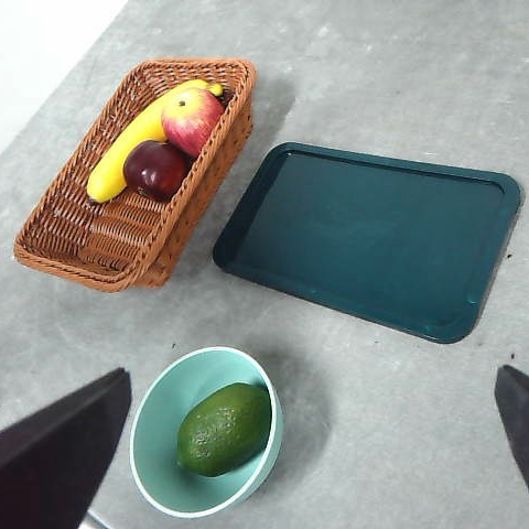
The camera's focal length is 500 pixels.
- If this photo were placed immediately to the right of another photo, would the teal bowl seen at (185, 495) be closer to the join than to this photo's outer edge?
- yes
- Suppose I mirror this picture across its vertical axis. Would the teal bowl seen at (185, 495) then appear on the left or right?
- right
